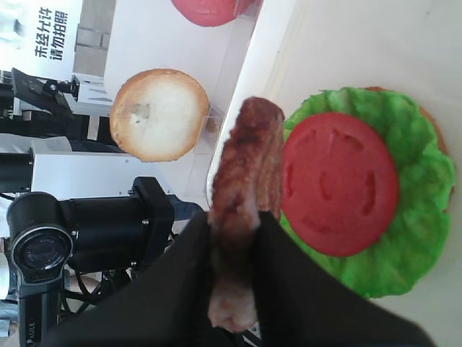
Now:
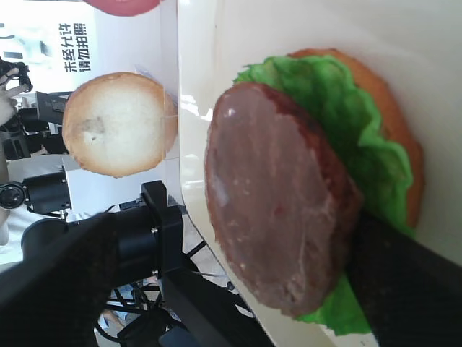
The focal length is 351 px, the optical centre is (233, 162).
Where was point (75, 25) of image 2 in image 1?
[57, 13]
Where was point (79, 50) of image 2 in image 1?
[54, 38]
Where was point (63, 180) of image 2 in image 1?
[30, 162]
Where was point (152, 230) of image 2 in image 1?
[143, 222]
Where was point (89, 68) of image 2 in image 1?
[60, 57]
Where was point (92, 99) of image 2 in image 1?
[147, 87]
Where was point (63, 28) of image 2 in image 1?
[43, 12]
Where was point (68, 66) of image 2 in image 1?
[39, 50]
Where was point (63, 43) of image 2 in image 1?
[39, 27]
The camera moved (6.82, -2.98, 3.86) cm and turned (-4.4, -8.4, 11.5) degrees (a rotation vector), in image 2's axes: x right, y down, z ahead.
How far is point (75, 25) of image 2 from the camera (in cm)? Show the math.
Match in image 1: (57, 13)
Lens distortion: small
Without the rotation = (57, 13) rotated by (4.4, 8.4, -11.5) degrees = (86, 24)
Disparity in x = 86 - 75 = 11 px
Pixels from centre = 86 - 233 = -147 px
Depth = (focal length * move right - pixels from centre * move ahead) / disparity = (351 * 6.82 - (-147) * 3.86) / 11 = (2393.82 - (-567.42)) / 11 = 2961.24 / 11 = 269.2 cm
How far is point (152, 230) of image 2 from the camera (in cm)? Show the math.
Match in image 1: (143, 222)
Lens distortion: small
Without the rotation = (143, 222) rotated by (4.4, 8.4, -11.5) degrees = (207, 205)
Disparity in x = 207 - 152 = 55 px
Pixels from centre = 207 - 233 = -26 px
Depth = (focal length * move right - pixels from centre * move ahead) / disparity = (351 * 6.82 - (-26) * 3.86) / 55 = (2393.82 - (-100.36)) / 55 = 2494.18 / 55 = 45.3 cm
